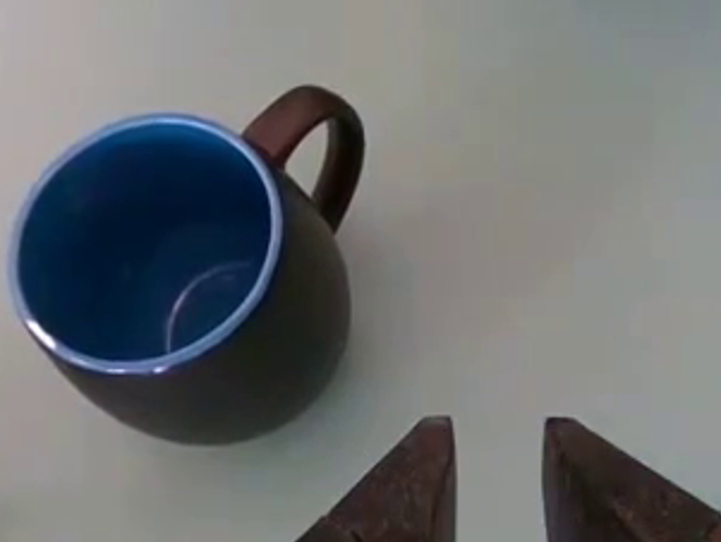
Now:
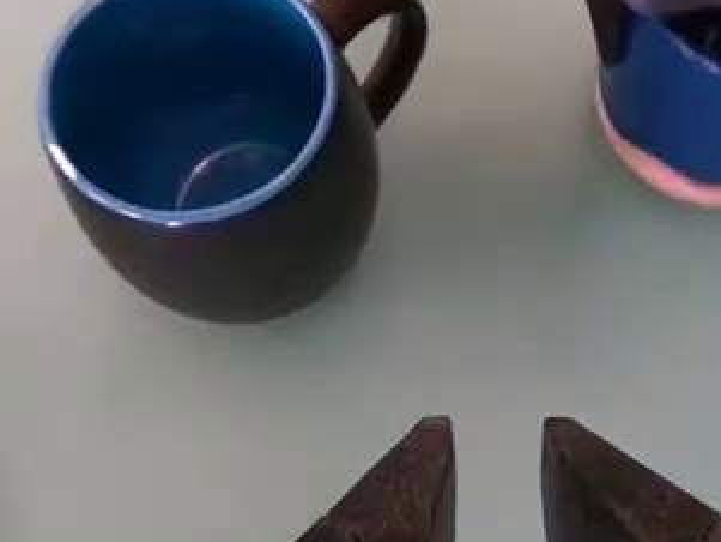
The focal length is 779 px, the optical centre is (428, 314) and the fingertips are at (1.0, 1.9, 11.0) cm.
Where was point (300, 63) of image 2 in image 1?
[243, 190]
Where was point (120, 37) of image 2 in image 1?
[73, 205]
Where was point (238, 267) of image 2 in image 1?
[230, 390]
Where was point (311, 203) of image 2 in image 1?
[280, 321]
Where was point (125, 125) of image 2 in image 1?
[95, 287]
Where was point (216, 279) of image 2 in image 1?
[212, 406]
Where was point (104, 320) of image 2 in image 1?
[116, 465]
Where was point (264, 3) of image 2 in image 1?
[198, 144]
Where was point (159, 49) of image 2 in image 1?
[112, 207]
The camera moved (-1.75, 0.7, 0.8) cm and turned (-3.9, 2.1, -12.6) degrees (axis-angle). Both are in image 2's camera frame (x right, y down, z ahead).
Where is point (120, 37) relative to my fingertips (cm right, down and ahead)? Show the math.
In image 1: (73, 205)
Lens distortion: small
Without the rotation = (73, 205) rotated by (3.9, -2.1, 12.6) degrees = (72, 67)
Parallax in x = 72 - 120 = -48 px
Pixels from centre = 72 - 428 = -356 px
Depth = (focal length * move right - pixels from centre * move ahead) / parallax = (779 * (-1.75) - (-356) * 0.8) / (-48) = (-1363.25 - (-284.8)) / (-48) = -1078.45 / (-48) = 22.5 cm
Right of the camera = (x - centre x) * depth / focal length = (120 - 428) * 22.5 / 779 = -8.9 cm
Down from the camera = (y - centre y) * depth / focal length = (37 - 314) * 22.5 / 779 = -8.0 cm
From the fingertips = (right, down, depth) - fingertips = (-8.9, -8.0, 22.5) - (1.0, 1.9, 11.0) = (-9.9, -9.9, 11.5) cm
Between the fingers? no
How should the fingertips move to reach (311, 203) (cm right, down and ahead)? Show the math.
In image 1: (280, 321)
Lens distortion: small
Without the rotation = (280, 321) rotated by (3.9, -2.1, 12.6) degrees = (258, 232)
Parallax in x = 258 - 311 = -53 px
Pixels from centre = 258 - 428 = -170 px
Depth = (focal length * move right - pixels from centre * move ahead) / parallax = (779 * (-1.75) - (-170) * 0.8) / (-53) = (-1363.25 - (-136)) / (-53) = -1227.25 / (-53) = 23.2 cm
Right of the camera = (x - centre x) * depth / focal length = (311 - 428) * 23.2 / 779 = -3.5 cm
Down from the camera = (y - centre y) * depth / focal length = (203 - 314) * 23.2 / 779 = -3.3 cm
From the fingertips = (right, down, depth) - fingertips = (-3.5, -3.3, 23.2) - (1.0, 1.9, 11.0) = (-4.5, -5.2, 12.2) cm
Between the fingers? no
